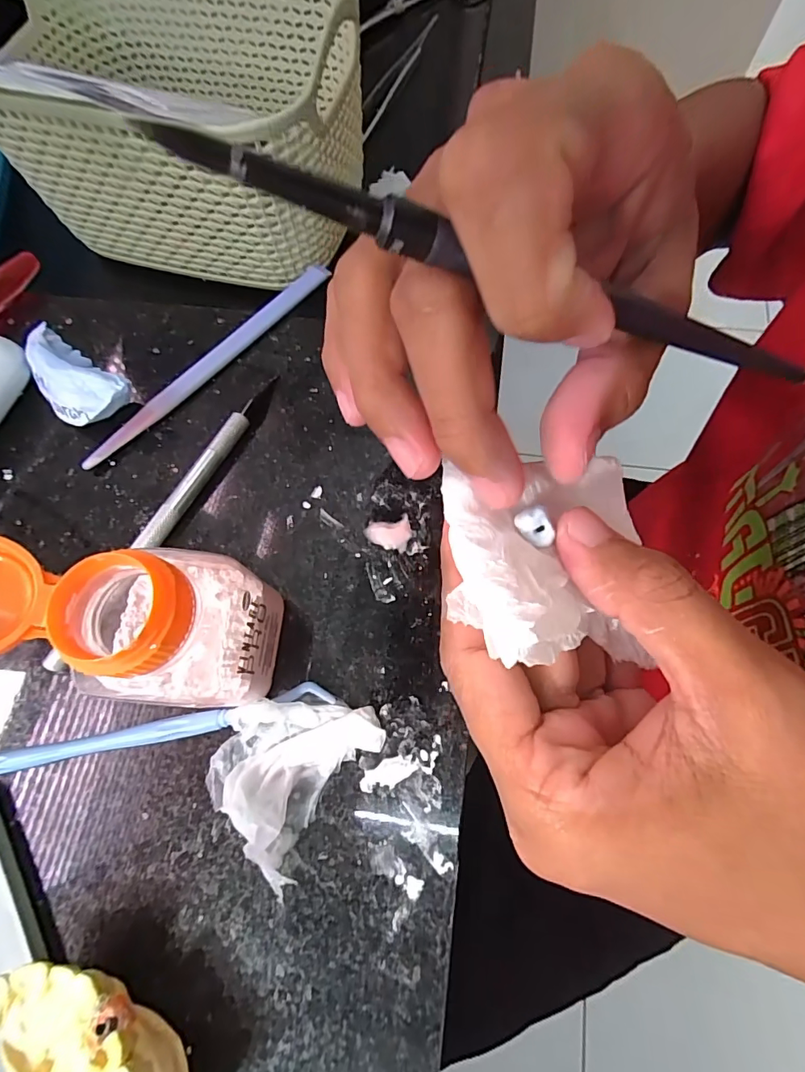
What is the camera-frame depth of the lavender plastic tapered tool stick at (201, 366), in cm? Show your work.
Edge pixels: (84, 470), (327, 268)
True span across the line of sight ≈ 14.1 cm
Span in the image = √((327 − 84)² + (470 − 268)²) = 316 px
Focal length ≈ 470 px
Depth = focal length × true span ÷ span in the image = 470 × 14.1 ÷ 316 = 21.0 cm
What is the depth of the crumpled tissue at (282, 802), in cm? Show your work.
Edge pixels: (372, 709), (263, 875)
True span across the line of sight ≈ 6.2 cm
Span in the image = √((372 − 263)² + (875 − 709)²) = 199 px
Depth = focal length × true span ÷ span in the image = 470 × 6.2 ÷ 199 = 14.6 cm
